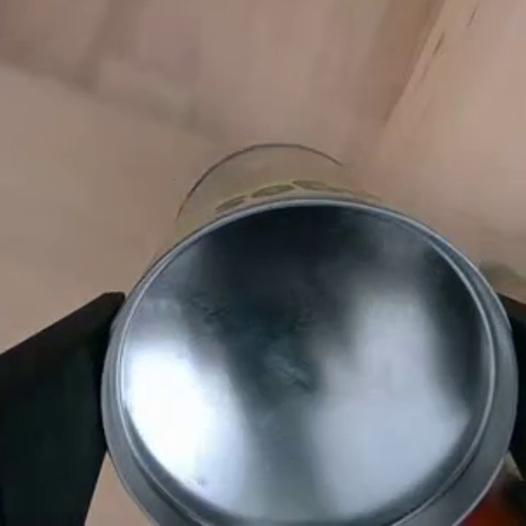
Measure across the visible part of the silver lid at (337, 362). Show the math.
True size ≈ 6.5 cm
Edges: (108, 362), (512, 362)
Size in the image = 512 - 108 = 404 px
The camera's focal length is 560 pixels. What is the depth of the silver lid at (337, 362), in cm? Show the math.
Depth = focal length × true size / size in the image = 560 × 6.5 / 404 = 9.0 cm
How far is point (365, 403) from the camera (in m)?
0.09
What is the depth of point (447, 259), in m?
0.09
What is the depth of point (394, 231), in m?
0.09
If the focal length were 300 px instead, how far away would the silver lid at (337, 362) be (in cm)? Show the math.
Depth = focal length × true size / size in the image = 300 × 6.5 / 404 = 4.8 cm
